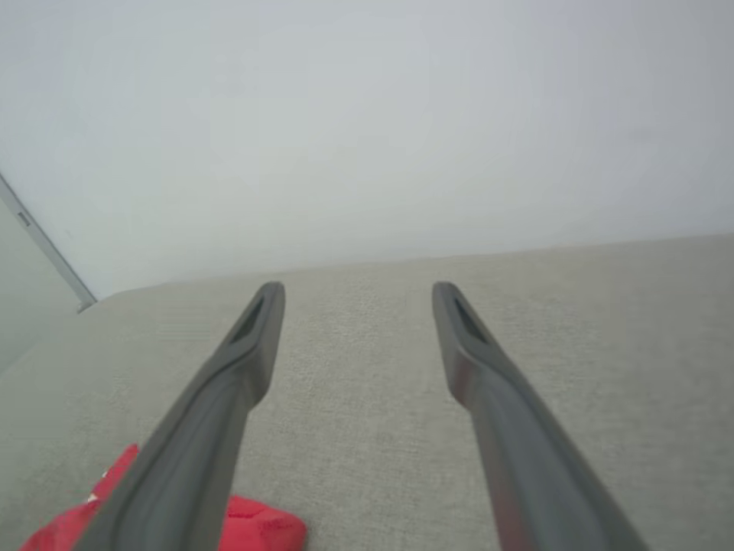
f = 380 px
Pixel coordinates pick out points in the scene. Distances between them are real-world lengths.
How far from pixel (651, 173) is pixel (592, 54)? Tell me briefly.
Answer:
17 centimeters or so.
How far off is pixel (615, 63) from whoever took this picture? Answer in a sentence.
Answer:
Its depth is about 44 centimeters.
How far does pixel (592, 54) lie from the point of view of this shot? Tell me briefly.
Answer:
44 centimeters from the camera.
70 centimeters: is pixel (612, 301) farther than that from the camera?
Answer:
no
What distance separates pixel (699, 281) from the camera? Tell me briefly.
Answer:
32 centimeters, roughly.
